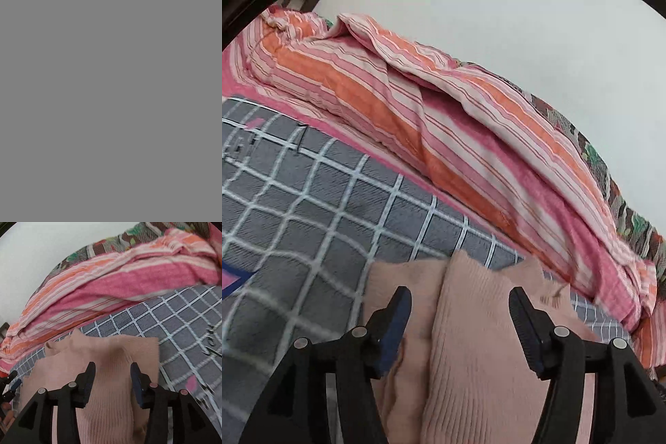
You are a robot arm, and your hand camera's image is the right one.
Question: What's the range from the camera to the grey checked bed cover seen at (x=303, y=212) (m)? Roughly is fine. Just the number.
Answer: 0.15

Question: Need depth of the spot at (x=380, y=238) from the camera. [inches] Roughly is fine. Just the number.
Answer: 7

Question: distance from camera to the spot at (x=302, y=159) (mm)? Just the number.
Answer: 165

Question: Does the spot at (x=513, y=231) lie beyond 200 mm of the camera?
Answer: yes

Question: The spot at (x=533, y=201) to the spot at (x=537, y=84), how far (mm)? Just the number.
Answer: 355

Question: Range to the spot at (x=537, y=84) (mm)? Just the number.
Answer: 408

